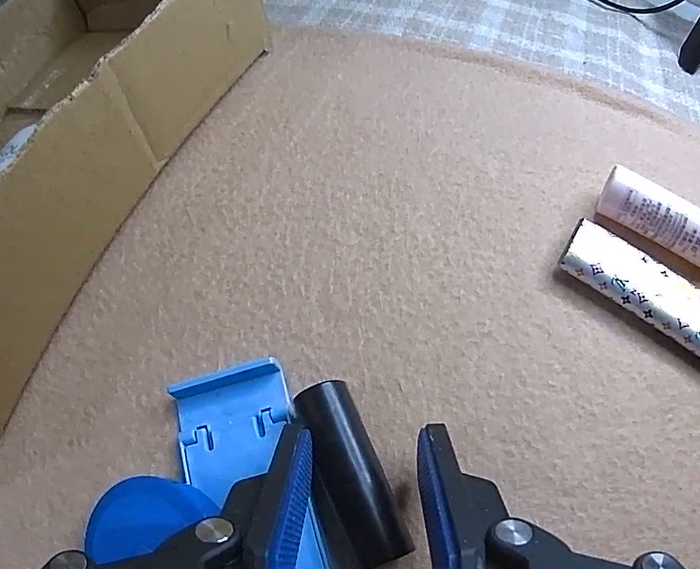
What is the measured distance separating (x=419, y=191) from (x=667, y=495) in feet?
0.446

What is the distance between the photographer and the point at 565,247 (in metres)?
0.162

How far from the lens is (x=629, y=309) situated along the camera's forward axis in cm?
14.4

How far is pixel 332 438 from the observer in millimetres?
123

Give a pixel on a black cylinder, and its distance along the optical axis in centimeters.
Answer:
(351, 475), 11.8 centimeters

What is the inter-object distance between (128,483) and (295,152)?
0.452 feet

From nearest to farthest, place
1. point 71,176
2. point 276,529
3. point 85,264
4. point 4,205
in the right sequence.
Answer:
1. point 276,529
2. point 4,205
3. point 71,176
4. point 85,264

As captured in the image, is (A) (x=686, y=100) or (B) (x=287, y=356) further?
(A) (x=686, y=100)

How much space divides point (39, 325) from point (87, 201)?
4.8 cm

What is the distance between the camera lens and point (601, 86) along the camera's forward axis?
0.204 m

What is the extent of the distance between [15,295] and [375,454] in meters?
0.125

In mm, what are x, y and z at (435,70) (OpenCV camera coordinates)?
(40, -102, 214)

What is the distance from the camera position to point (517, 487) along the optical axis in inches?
4.91

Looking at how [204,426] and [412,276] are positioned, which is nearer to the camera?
[204,426]

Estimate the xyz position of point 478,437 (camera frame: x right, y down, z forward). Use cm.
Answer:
(3.7, 4.4, 13.3)

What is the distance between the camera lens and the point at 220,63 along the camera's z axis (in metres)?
0.197

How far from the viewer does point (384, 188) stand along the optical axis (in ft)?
0.590

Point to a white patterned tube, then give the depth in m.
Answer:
(661,308), 0.136 m

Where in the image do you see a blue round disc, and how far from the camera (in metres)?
(146, 511), 0.114 metres

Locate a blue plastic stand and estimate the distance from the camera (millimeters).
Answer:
[234,436], 135 millimeters

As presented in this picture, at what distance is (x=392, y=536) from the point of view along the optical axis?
4.36 inches
